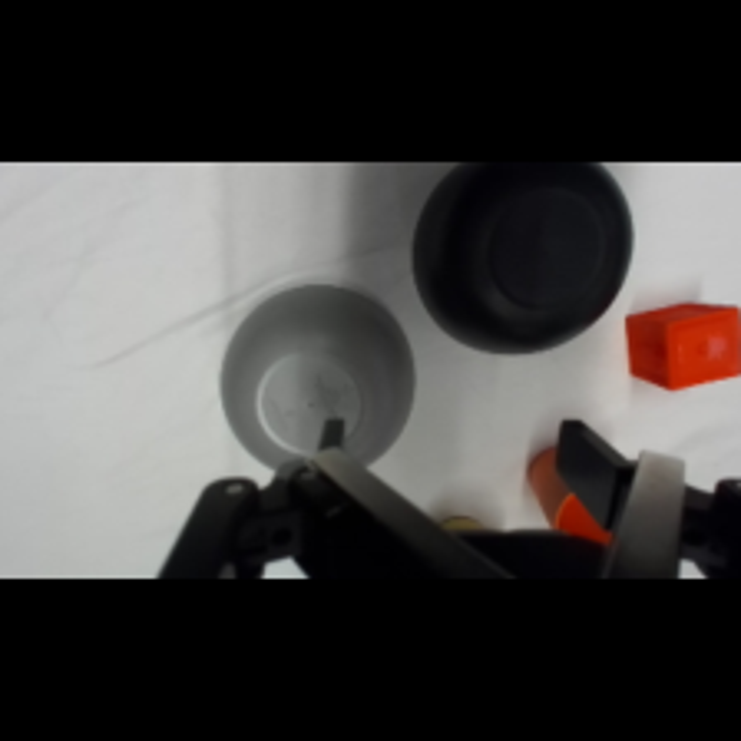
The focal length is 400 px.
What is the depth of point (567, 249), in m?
0.29
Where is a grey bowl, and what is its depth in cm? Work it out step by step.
Pixel: (309, 355)
Edges: (223, 375), (415, 375)
Apparent span = 415 - 223 = 192 px
Actual span ≈ 15.8 cm
Distance from the camera = focal length × actual span / apparent span = 400 × 15.8 / 192 = 32.9 cm
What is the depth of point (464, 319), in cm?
32.8
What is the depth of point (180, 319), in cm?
35.6
